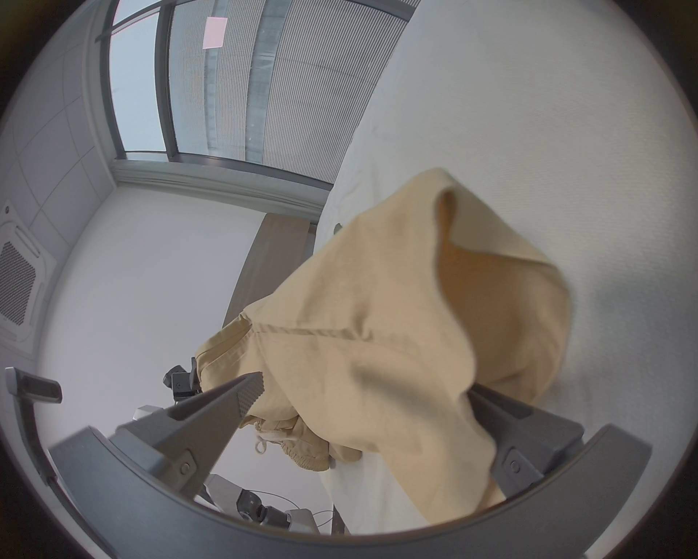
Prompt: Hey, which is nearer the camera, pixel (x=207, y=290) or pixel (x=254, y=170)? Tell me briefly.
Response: Looks like pixel (x=207, y=290).

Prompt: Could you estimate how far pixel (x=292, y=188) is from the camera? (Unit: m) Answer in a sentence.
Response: I'd say 1.38 meters.

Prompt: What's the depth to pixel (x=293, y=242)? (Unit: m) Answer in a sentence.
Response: It's about 1.42 meters away.

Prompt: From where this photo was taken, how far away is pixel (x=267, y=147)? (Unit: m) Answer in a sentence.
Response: Its depth is about 1.27 meters.

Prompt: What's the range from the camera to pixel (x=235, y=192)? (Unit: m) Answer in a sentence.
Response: The depth is 1.37 meters.

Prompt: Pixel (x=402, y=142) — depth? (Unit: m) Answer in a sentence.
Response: It's about 0.25 meters away.

